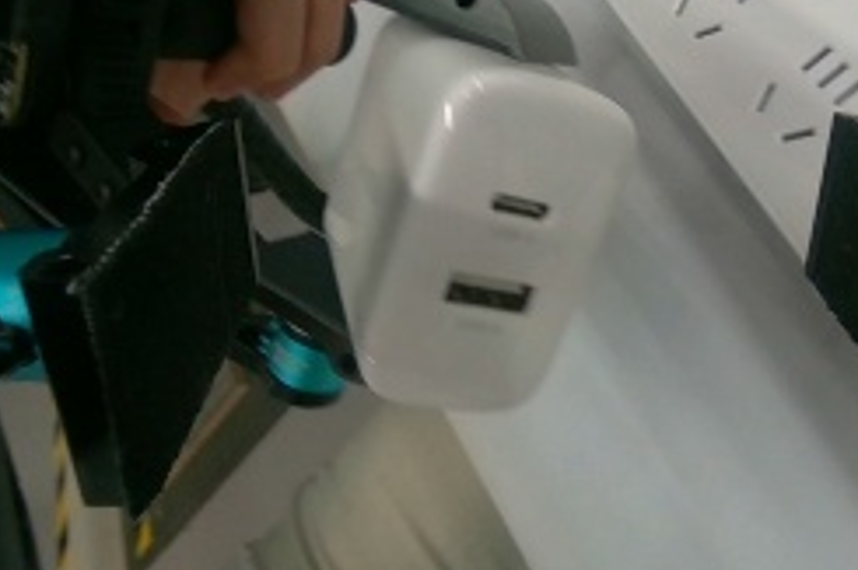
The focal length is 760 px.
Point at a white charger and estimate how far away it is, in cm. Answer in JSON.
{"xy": [485, 162], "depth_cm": 9.4}
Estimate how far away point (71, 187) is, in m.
0.149
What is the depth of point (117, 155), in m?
0.143
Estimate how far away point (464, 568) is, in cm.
39.9
